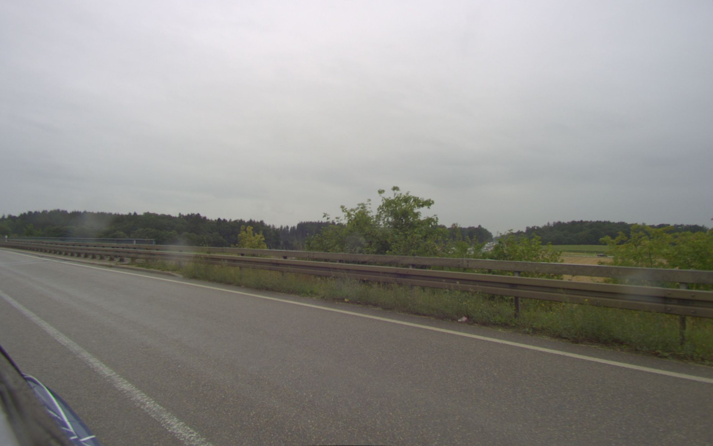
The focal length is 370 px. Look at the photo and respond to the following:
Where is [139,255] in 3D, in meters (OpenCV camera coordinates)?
(-8.83, 1.38, 15.49)

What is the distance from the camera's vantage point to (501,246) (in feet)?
29.8

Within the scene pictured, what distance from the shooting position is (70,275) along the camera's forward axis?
12911 mm

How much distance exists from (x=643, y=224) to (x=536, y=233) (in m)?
2.05

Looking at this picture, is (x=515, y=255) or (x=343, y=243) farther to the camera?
(x=343, y=243)

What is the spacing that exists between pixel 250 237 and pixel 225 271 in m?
9.73

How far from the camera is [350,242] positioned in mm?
12754

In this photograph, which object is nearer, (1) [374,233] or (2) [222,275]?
(2) [222,275]

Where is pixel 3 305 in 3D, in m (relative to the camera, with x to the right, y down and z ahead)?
(-7.09, 1.66, 7.57)

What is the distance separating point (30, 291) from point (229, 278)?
16.6ft

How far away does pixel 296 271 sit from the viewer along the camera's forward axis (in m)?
9.00

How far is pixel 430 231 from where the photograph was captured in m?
12.5

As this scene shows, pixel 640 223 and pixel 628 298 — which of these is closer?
pixel 628 298

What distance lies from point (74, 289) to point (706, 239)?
565 inches

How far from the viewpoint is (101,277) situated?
12.6 meters

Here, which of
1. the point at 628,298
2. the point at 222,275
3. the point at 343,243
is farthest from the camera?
the point at 343,243

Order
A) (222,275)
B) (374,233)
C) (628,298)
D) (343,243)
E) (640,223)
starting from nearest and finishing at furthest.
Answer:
(628,298)
(640,223)
(222,275)
(374,233)
(343,243)

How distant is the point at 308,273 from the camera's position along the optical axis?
877 centimetres

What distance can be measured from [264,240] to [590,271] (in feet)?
55.5

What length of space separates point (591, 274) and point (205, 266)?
1035 cm

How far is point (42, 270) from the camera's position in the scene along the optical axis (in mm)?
15243

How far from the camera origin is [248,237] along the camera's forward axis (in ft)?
66.9

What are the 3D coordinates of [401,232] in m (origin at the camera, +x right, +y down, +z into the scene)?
(1.69, 0.34, 12.26)
